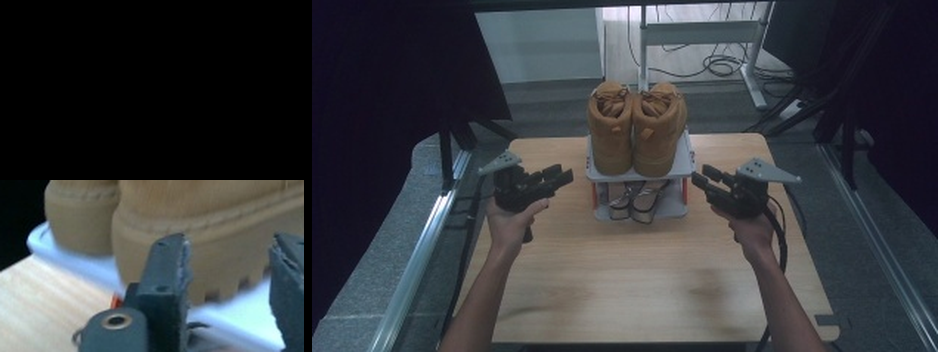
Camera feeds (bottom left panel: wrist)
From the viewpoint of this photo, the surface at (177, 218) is 16.7 centimeters away.
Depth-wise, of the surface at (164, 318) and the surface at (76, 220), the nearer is the surface at (164, 318).
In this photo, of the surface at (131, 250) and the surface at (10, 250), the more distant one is the surface at (10, 250).
